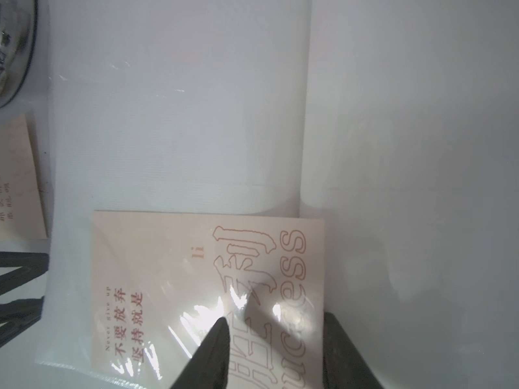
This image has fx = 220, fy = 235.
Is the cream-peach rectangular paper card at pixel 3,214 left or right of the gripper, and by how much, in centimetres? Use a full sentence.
The lateral shift required before the jaws line up with the cream-peach rectangular paper card at pixel 3,214 is 25.0 centimetres left.
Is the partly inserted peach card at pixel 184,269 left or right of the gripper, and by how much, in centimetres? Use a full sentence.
The lateral shift required before the jaws line up with the partly inserted peach card at pixel 184,269 is 4.4 centimetres left.
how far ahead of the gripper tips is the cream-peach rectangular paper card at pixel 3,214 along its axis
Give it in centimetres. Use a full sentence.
The gripper's remaining advance to be level with the cream-peach rectangular paper card at pixel 3,214 is 12.2 centimetres.
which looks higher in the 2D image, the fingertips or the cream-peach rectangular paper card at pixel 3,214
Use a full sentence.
In the 2D image, the cream-peach rectangular paper card at pixel 3,214 appears higher than the fingertips.
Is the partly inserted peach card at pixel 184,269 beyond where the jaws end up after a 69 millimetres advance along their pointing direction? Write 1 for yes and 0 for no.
0
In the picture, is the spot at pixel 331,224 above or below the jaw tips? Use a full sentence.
The spot at pixel 331,224 appears above the jaw tips in the picture.
